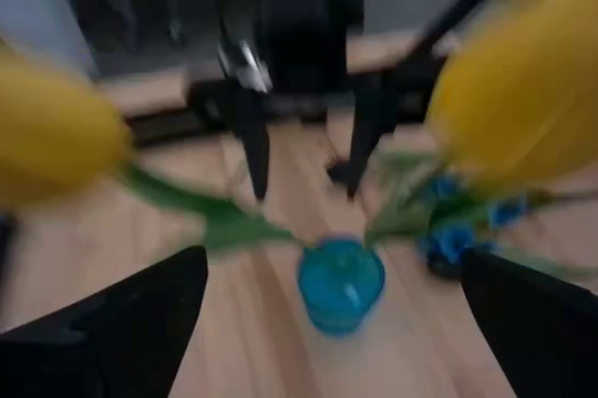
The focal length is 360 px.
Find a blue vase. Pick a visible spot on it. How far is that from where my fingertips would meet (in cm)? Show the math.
Where the fingertips would meet: pixel (343, 264), depth ≈ 11.0 cm
Blue vase: pixel (341, 269), depth ≈ 27.7 cm
Forward = object depth - fingertip depth = 27.7 - 11.0 = 16.7 cm
Right of the fingertips ≈ 1.4 cm
Down from the fingertips ≈ 3.3 cm
Straight-line distance = √(forward² + right² + down²) = √(16.7² + 1.4² + 3.3²) = 17.1 cm
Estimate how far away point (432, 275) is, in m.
0.36
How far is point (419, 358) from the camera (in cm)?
31.4
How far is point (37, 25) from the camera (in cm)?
160.1
